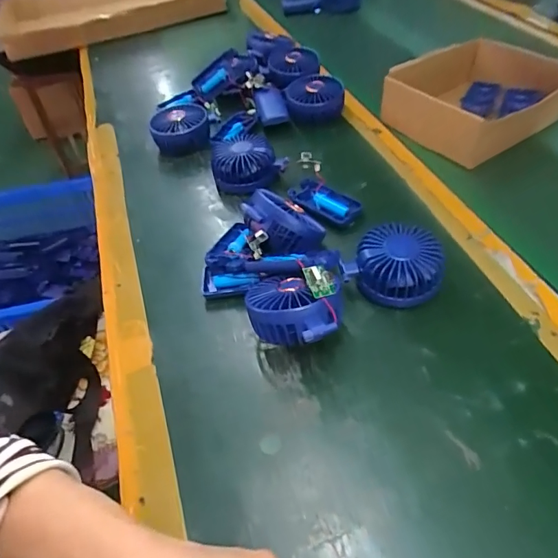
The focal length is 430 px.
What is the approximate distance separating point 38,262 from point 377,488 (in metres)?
1.231

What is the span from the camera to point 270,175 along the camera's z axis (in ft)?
1.897

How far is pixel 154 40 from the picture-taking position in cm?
98.1

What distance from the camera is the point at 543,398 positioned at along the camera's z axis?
36.1cm

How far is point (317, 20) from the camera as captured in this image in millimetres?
1083

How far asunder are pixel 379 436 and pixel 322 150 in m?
0.418

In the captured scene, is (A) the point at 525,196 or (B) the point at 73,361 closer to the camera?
(A) the point at 525,196

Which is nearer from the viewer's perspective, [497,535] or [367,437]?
[497,535]

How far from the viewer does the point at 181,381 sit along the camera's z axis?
0.405 meters

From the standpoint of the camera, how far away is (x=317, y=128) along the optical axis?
667mm

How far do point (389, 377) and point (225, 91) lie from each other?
57.4 cm

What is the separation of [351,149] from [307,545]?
0.494 metres

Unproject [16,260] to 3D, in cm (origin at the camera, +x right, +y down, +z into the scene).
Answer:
(-76.5, -5.3, 126.3)

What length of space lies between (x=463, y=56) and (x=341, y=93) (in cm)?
21.8

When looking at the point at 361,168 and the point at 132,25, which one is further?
the point at 132,25

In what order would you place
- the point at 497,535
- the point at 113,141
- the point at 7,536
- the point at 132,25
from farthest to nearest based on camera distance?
the point at 132,25 > the point at 113,141 > the point at 497,535 > the point at 7,536

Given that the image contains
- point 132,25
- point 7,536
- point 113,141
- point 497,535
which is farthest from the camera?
point 132,25

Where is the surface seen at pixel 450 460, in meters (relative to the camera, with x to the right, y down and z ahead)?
(0.133, 0.141, 0.336)

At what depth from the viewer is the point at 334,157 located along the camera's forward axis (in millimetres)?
610

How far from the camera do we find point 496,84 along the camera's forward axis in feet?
2.379

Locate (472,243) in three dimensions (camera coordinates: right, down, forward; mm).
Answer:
(212, -39, 477)

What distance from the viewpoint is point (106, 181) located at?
0.651 meters

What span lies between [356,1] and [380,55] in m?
0.151
